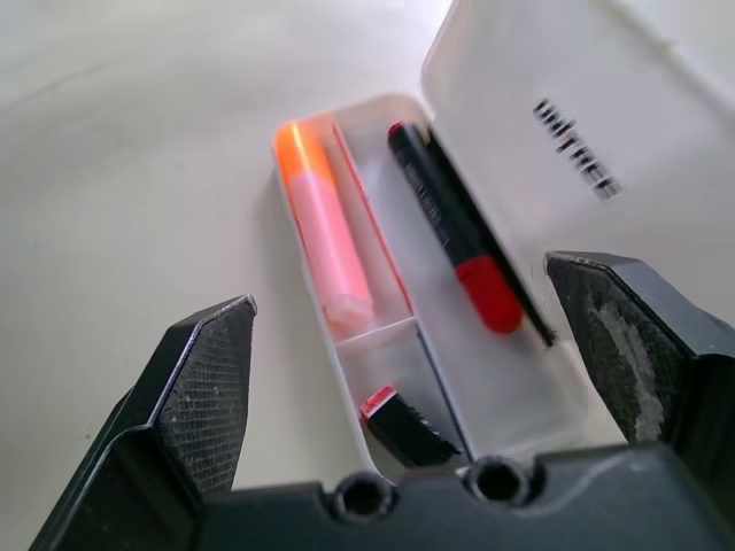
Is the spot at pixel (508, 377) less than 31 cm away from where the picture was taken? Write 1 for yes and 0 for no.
1
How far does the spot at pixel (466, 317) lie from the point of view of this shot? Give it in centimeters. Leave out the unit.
20.1
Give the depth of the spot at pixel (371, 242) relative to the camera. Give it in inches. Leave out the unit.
8.6
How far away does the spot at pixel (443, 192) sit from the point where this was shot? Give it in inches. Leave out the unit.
8.5
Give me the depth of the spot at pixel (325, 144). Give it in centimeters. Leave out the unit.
24.4
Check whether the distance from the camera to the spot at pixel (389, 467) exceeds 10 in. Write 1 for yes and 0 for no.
0
